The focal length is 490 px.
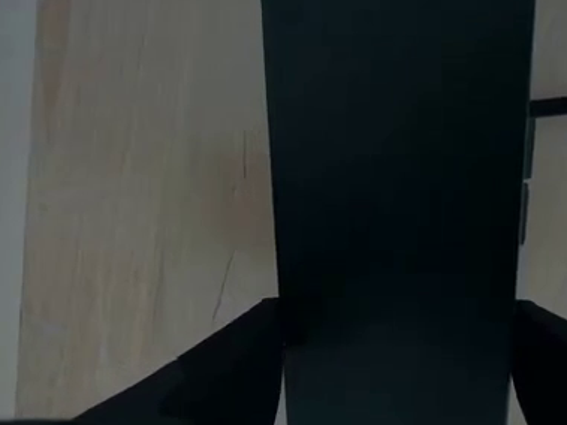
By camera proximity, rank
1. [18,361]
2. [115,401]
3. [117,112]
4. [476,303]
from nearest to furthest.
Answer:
[115,401], [476,303], [117,112], [18,361]

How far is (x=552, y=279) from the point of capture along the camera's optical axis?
14.1 centimetres

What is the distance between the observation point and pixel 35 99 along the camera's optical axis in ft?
0.52

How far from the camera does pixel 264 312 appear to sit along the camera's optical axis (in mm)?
94

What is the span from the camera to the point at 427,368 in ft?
0.29

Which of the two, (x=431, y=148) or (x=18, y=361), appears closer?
(x=431, y=148)

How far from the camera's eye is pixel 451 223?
83 millimetres

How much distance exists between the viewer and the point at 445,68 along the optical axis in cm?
7.9

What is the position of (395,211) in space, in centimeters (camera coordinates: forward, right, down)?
(8.5, 2.0, 0.0)

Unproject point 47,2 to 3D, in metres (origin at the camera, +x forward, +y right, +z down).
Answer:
(0.151, -0.066, -0.060)

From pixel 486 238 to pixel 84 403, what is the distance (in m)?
0.16

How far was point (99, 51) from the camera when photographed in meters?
0.15

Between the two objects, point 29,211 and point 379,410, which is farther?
point 29,211

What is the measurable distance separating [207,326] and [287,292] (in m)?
0.08

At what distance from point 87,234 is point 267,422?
102 millimetres

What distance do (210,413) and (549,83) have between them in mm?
125

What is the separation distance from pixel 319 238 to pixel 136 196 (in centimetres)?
8.7

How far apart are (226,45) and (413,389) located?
106 millimetres

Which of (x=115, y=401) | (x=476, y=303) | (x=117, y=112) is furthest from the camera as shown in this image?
(x=117, y=112)

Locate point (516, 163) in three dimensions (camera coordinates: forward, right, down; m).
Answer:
(0.079, 0.040, -0.008)

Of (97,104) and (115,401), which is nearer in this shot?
(115,401)

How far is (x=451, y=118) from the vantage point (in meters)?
0.08

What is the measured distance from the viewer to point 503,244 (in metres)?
0.08
